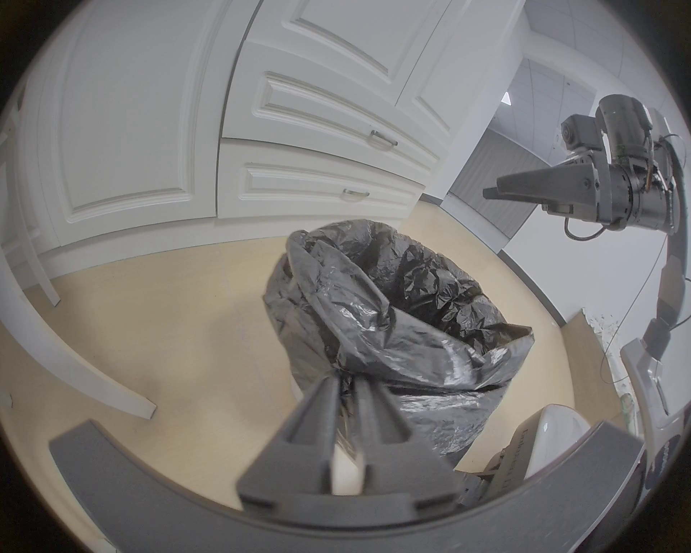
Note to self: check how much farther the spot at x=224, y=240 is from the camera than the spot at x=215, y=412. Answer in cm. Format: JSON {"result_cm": 23.2}
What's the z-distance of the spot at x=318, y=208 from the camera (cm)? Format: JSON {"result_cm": 53.7}
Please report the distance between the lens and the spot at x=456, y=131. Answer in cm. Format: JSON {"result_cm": 57.0}
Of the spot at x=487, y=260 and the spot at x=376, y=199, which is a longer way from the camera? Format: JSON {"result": "spot at x=487, y=260"}
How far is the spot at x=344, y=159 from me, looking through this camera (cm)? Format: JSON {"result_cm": 44.9}
